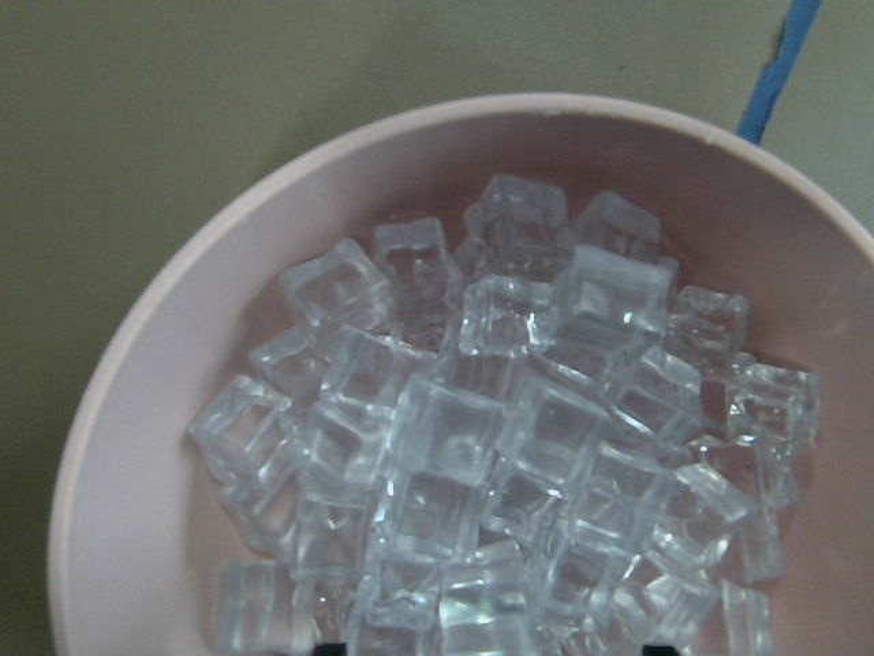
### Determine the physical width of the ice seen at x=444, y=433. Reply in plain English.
The ice seen at x=444, y=433 is approximately 27 mm in width.

